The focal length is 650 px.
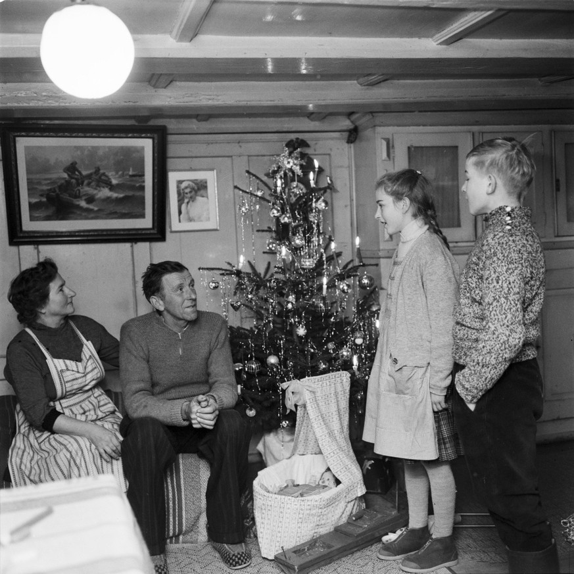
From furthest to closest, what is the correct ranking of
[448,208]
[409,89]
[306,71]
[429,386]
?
1. [448,208]
2. [409,89]
3. [306,71]
4. [429,386]

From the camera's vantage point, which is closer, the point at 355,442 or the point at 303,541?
the point at 303,541

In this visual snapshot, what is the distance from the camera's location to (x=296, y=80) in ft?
10.6

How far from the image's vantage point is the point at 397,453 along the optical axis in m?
2.41

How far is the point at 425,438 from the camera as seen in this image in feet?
7.75

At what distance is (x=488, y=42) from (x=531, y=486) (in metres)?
1.75

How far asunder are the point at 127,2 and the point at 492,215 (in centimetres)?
133

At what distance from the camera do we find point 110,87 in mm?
1800

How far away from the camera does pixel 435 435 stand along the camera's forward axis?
2369 mm

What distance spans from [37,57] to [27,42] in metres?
0.06

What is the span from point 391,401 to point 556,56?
159cm

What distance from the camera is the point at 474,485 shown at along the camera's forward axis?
6.90ft

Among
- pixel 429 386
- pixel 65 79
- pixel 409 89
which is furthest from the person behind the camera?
pixel 409 89

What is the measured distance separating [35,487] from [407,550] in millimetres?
1703

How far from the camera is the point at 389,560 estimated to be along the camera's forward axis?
2.62 m

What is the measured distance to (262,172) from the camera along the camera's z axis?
3953 millimetres

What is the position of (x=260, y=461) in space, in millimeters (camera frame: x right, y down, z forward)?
(-163, 1052, 3947)

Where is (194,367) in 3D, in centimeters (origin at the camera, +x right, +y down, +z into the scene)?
(-42, 37, 296)

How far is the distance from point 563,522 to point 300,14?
2.31 meters

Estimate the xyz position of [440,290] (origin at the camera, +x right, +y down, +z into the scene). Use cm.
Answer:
(55, 1, 232)

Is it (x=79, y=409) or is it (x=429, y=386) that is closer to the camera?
(x=429, y=386)

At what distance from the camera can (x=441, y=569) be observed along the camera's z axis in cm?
249

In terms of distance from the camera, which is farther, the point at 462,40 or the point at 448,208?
the point at 448,208
